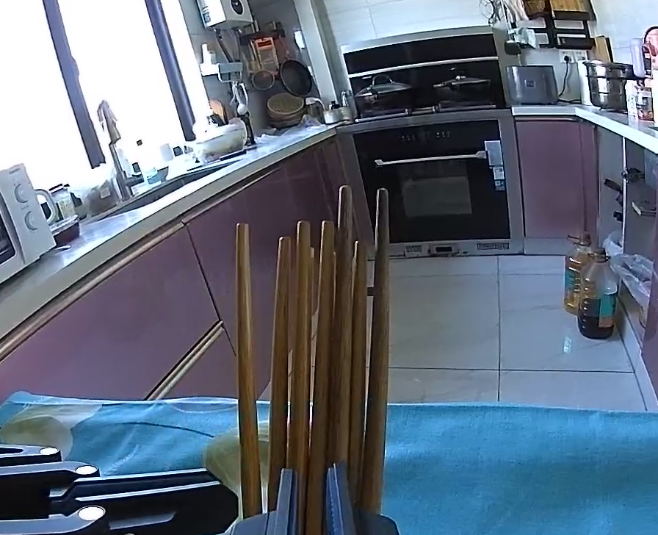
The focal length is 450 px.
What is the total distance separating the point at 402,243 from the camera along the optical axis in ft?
8.157

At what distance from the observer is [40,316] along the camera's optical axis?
713 millimetres

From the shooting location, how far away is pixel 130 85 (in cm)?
193.6

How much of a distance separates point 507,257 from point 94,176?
1969 mm

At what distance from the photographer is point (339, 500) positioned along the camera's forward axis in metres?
0.091

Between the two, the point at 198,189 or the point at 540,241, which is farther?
the point at 540,241

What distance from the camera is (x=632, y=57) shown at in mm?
1403

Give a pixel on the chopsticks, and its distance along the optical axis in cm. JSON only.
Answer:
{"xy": [319, 363], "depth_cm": 14.2}

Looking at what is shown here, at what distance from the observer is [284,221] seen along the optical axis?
1739mm

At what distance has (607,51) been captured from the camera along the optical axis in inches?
76.67

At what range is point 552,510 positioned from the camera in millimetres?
215

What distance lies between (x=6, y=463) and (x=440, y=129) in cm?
228.8

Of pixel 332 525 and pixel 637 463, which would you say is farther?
pixel 637 463

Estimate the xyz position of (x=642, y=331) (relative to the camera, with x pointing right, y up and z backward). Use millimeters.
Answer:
(1049, -148, -1235)

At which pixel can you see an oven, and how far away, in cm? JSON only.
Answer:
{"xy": [440, 179], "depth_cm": 227.3}

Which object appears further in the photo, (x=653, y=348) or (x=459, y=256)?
(x=459, y=256)

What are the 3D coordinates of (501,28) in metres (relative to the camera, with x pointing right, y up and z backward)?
(0.997, 1.458, -2.255)

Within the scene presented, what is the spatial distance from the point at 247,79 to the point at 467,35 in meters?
1.281

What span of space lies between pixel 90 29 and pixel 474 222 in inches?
83.49
